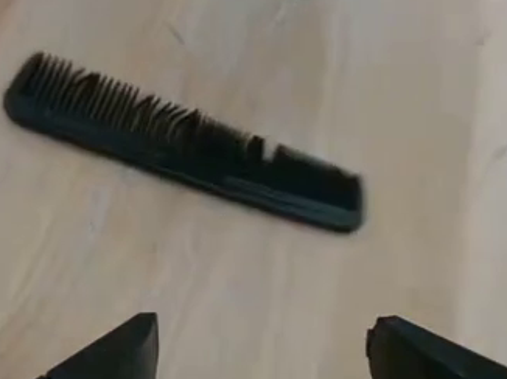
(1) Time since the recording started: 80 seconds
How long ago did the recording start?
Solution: The recording started 80 seconds ago.
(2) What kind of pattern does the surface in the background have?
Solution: It has a pale, streaky pattern that looks like wood grain.
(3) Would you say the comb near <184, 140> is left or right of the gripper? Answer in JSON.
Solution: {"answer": "left"}
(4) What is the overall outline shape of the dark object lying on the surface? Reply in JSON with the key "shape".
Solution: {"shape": "long and narrow with rounded corners"}
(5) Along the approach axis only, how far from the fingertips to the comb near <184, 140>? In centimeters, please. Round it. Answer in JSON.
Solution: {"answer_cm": 8}
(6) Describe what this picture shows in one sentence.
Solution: A black comb with some damaged teeth lies on a pale wood-like surface, with the dark tips of a gripper at the bottom edge.
